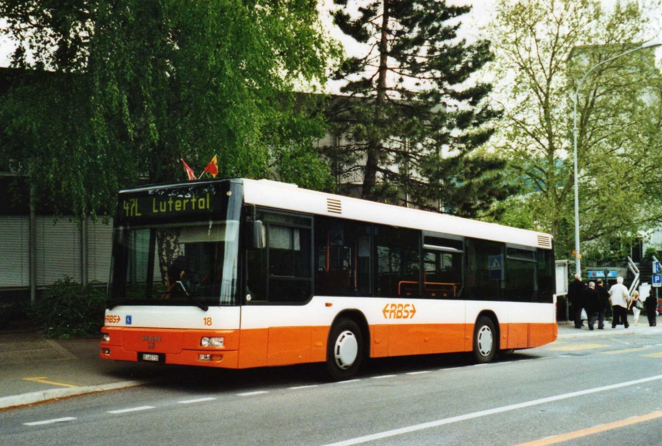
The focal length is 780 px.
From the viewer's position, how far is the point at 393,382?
11688mm

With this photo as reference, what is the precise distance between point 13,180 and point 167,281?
1167 centimetres

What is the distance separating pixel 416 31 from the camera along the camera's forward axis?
2708 cm

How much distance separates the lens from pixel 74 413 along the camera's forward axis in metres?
8.57

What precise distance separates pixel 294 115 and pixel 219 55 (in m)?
8.90

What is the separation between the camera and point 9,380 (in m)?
10.7

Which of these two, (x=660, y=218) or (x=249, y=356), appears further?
(x=660, y=218)

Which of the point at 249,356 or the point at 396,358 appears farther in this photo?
the point at 396,358

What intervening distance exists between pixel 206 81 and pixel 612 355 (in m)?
10.1

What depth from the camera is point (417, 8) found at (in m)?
26.9

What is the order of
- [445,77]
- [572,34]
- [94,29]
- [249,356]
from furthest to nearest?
[572,34] > [445,77] > [94,29] > [249,356]

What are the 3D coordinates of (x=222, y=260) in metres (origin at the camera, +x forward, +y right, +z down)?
(9.95, -1.38, 0.47)

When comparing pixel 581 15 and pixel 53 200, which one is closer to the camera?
pixel 53 200

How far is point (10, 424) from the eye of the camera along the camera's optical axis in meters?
7.95

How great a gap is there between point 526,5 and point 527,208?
30.7 feet

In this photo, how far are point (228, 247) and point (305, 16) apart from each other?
13.3 metres

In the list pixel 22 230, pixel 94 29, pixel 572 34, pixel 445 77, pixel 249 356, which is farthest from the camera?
pixel 572 34

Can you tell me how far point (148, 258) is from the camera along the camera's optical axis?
10703mm

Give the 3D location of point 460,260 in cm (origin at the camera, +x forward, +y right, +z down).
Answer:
(1450, 241, 70)

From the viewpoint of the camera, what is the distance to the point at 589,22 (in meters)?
35.6

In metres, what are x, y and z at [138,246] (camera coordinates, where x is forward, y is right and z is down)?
(10.80, -2.66, 0.32)

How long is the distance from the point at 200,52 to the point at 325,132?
39.2 ft

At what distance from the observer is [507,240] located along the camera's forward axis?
1606cm
